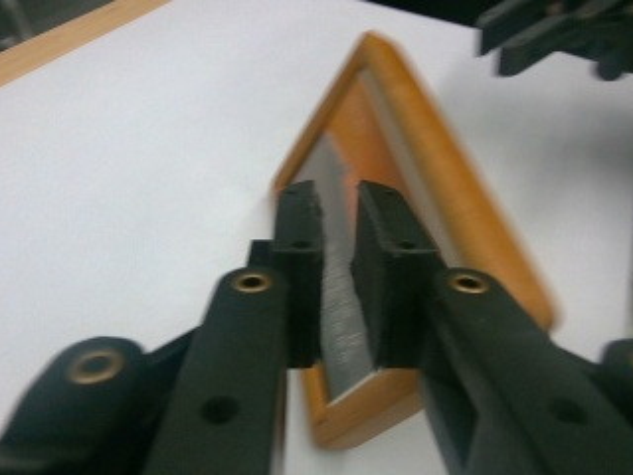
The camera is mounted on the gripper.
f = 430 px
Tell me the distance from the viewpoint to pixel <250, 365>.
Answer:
5.9 cm
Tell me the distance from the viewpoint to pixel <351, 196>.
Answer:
20.3 cm
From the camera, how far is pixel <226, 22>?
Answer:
49.4 cm
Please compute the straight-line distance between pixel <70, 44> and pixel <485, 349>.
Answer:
53.5 cm
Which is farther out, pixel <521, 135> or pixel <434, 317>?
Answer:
pixel <521, 135>
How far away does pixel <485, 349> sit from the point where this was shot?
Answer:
6.2 cm
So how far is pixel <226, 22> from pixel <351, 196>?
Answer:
39.0 cm
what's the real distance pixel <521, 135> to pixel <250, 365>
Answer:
37.9 cm
